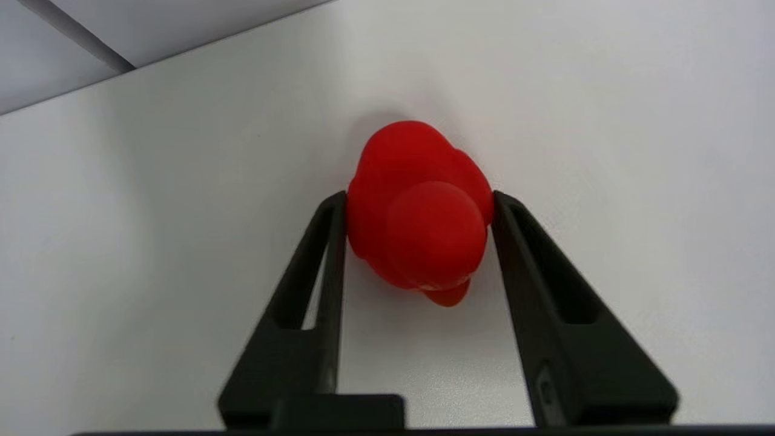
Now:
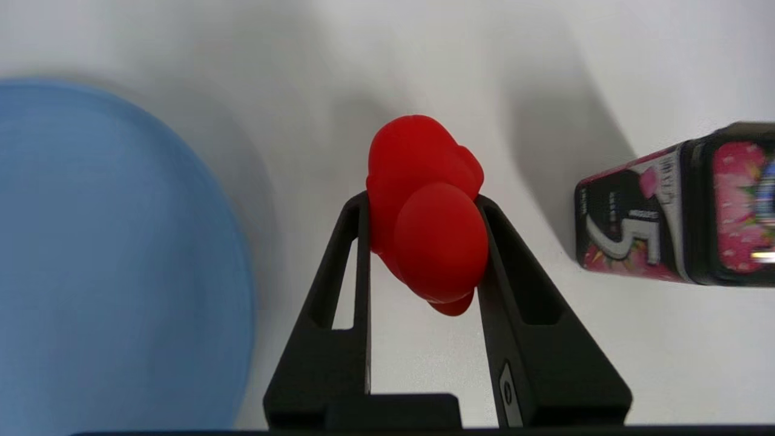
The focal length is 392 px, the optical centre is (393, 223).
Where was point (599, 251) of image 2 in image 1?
out of view
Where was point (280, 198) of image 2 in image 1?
out of view
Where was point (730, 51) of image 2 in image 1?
out of view
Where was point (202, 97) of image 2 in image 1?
out of view
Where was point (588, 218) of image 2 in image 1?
out of view
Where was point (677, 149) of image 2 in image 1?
out of view
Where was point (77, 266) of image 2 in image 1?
out of view
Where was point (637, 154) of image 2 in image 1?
out of view
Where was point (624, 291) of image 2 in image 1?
out of view
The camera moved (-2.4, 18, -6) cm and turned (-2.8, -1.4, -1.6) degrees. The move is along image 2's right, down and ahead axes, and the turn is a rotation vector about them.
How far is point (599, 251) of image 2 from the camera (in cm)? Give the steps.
Match in image 1: out of view, so can't triangulate
Depth ≈ 15.5 cm
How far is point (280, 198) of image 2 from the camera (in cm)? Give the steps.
Match in image 1: out of view, so can't triangulate
Depth ≈ 18.8 cm
